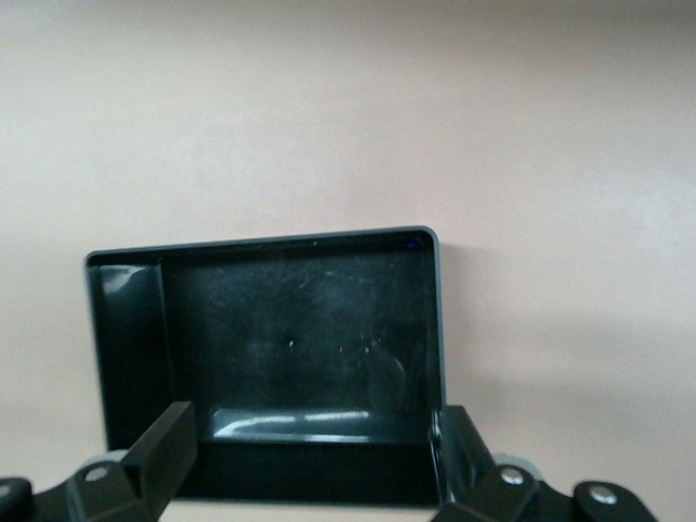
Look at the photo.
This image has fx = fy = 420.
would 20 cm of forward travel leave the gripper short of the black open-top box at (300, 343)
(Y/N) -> Y
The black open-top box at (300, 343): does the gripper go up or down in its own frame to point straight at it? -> Down
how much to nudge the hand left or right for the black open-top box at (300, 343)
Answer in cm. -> Left: 4.0 cm
